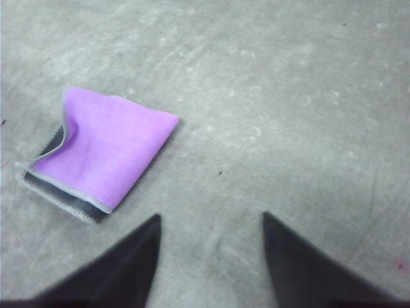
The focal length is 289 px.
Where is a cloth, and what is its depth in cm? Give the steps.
Pixel: (106, 150)
Edge pixels: (65, 210), (126, 99)
Size in the image = sqrt((126 - 65)**2 + (210 - 99)**2) = 127 px
Real size ~ 13.3 cm
Depth = focal length * real size / size in the image = 289 * 13.3 / 127 = 30.3 cm
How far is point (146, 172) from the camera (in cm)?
29.9
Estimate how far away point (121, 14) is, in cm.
46.9
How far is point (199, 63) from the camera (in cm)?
36.8
